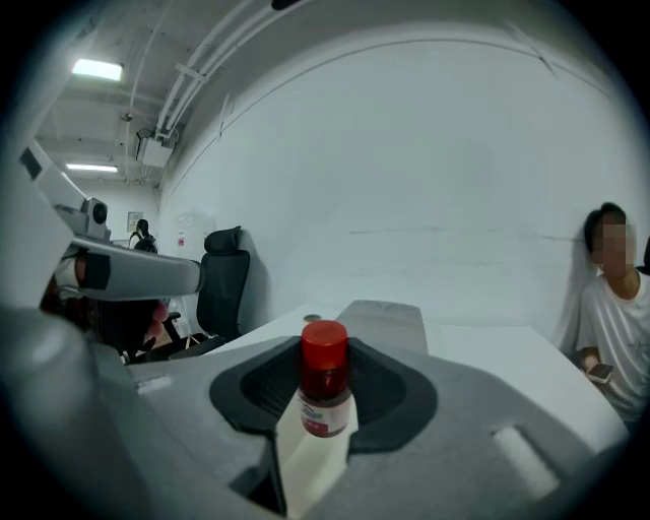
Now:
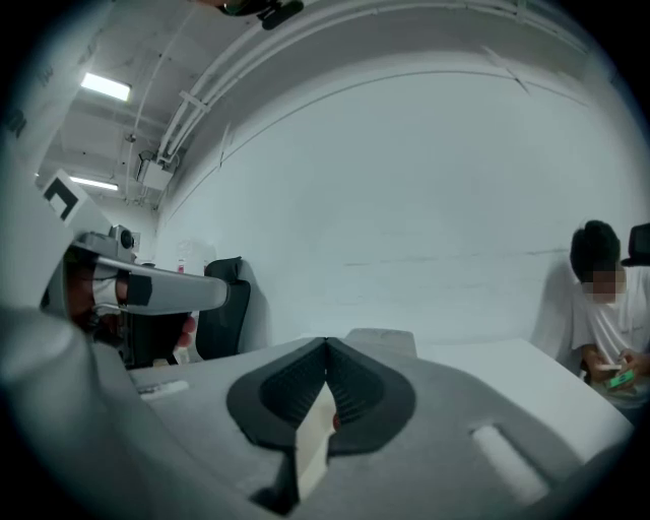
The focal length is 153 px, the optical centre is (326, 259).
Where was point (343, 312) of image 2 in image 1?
[346, 283]
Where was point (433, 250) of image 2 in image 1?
[446, 219]
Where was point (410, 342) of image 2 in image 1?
[417, 318]
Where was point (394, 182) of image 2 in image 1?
[406, 144]
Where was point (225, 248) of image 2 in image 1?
[225, 218]
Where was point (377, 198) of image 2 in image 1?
[387, 160]
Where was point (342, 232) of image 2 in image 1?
[347, 196]
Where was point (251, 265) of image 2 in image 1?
[251, 234]
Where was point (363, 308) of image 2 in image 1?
[367, 279]
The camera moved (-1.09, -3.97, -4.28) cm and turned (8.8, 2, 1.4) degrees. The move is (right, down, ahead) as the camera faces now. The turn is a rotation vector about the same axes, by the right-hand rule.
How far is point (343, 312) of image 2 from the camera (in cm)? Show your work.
Same point in image 1: (346, 283)
Lens distortion: small
Corrected for the turn = (346, 283) rotated by (-8.8, -2, -1.4) degrees = (342, 307)
Disparity in y = 307 - 312 = -5 px, too small to triangulate
Estimated depth: about 61.9 cm
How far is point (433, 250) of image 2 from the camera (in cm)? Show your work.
Same point in image 1: (446, 219)
Lens distortion: too large to triangulate
Estimated depth: about 48.7 cm
